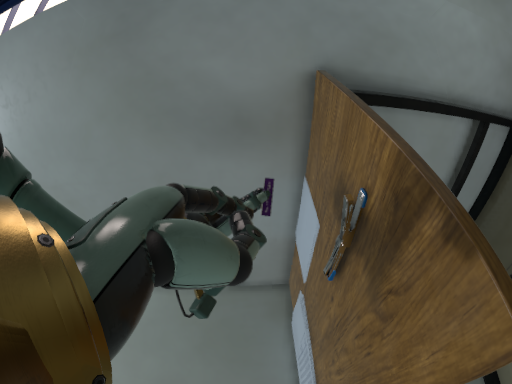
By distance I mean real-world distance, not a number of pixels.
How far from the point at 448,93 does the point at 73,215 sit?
0.749m

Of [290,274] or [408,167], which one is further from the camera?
[290,274]

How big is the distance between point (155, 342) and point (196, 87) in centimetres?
81.2

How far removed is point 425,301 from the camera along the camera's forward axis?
6.27 inches

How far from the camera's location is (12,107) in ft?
1.359

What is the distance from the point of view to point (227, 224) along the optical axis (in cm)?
31.2

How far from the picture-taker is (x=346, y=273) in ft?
1.122

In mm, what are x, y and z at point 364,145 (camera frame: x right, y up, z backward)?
(127, 55, -276)

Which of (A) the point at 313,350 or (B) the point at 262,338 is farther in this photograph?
(B) the point at 262,338

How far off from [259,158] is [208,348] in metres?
0.641

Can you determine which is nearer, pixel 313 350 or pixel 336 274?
pixel 336 274

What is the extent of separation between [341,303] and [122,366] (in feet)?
2.565

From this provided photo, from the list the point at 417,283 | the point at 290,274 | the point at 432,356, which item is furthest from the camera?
the point at 290,274

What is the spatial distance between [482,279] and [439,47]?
21.40 inches

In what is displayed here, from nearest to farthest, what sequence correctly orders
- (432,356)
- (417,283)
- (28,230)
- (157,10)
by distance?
(28,230) → (432,356) → (417,283) → (157,10)

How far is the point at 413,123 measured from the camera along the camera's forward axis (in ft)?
1.701

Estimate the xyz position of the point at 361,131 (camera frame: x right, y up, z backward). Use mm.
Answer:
(127, 73, -281)

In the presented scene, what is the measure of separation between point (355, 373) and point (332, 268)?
165 mm

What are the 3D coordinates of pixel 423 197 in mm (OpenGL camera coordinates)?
(133, -4, -171)

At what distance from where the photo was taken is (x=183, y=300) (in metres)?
0.869

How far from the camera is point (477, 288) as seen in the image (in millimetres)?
106

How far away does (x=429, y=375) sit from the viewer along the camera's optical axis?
13.2 cm

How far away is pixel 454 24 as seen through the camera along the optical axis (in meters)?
0.352
